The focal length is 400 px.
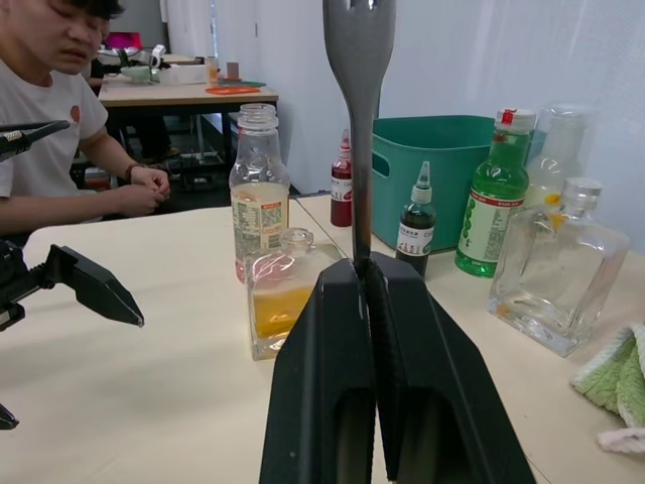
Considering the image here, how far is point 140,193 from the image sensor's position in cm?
90.5

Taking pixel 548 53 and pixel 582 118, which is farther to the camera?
pixel 548 53

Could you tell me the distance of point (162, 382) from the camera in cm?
32.5

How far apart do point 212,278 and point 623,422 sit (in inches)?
16.00

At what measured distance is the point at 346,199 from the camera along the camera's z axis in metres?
0.576

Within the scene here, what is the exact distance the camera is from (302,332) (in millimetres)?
70

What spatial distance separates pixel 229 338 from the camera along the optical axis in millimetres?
376

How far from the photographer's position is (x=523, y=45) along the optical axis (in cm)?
77.6

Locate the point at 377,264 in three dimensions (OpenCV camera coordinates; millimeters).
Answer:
(12, 5, 84)

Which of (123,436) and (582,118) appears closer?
(123,436)

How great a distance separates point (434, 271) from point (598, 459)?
0.253m

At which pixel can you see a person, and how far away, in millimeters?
(61,112), 876 millimeters

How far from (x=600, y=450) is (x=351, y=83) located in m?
0.339

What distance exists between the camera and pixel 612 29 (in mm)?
633

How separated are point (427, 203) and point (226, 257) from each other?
0.833ft

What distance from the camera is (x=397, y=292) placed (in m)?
0.073

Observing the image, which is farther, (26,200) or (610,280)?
(26,200)

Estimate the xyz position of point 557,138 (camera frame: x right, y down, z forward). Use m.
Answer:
(0.274, -0.116, 0.453)
